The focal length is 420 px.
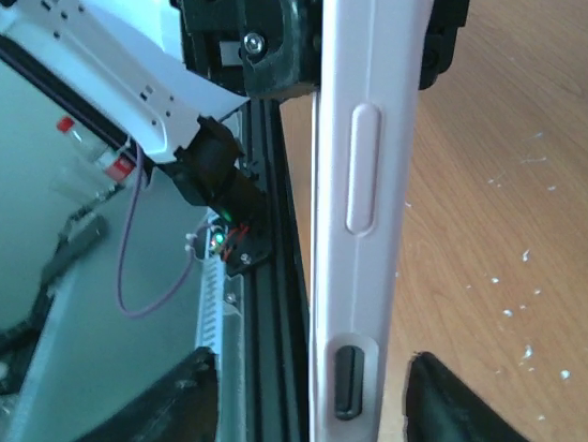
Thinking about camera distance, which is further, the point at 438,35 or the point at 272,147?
the point at 272,147

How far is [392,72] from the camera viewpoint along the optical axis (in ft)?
0.199

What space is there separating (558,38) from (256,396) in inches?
19.50

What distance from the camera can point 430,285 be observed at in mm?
368

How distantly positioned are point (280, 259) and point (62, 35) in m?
0.306

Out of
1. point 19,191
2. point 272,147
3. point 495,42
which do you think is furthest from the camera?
point 19,191

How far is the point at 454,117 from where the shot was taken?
1.532ft

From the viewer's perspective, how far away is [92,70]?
0.391 meters

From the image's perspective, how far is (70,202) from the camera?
3.128ft

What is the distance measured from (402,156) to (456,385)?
4.4cm

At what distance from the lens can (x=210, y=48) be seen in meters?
0.167

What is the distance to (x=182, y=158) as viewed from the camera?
458 mm

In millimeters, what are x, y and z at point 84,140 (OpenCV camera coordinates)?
(-405, -156, 821)

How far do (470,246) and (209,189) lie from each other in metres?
0.289

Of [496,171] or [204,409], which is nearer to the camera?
[204,409]

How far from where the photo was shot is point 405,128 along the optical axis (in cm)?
6.3

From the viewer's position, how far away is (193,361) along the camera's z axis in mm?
90

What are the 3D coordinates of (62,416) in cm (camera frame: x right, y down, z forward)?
(-31.2, 26.4, 57.1)

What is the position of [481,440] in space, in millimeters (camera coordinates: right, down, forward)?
(29, 34, 62)

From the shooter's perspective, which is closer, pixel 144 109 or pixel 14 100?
pixel 144 109

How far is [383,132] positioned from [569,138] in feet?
1.285

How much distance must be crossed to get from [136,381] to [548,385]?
45.2 centimetres

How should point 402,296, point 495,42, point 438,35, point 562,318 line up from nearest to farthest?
point 438,35
point 562,318
point 402,296
point 495,42
